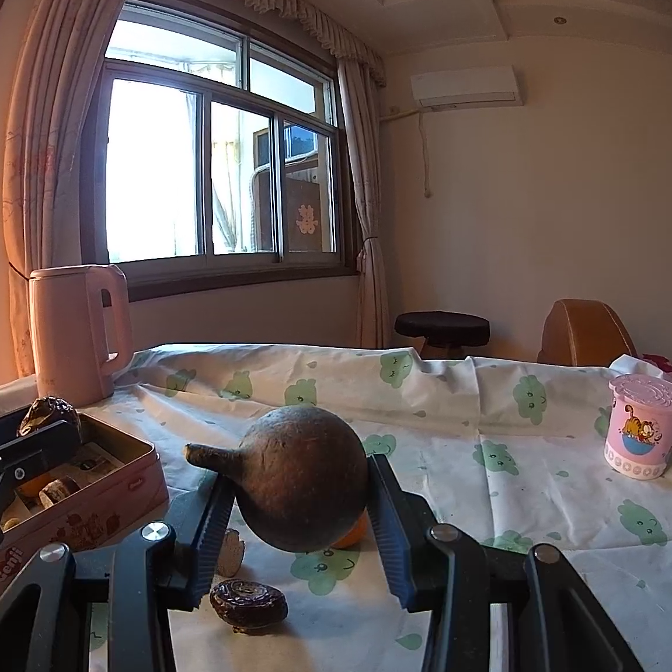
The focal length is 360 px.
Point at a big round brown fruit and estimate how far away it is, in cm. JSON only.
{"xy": [297, 469], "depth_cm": 9.7}
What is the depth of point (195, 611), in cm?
17.0
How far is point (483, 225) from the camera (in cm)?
206.7
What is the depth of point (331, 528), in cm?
9.7
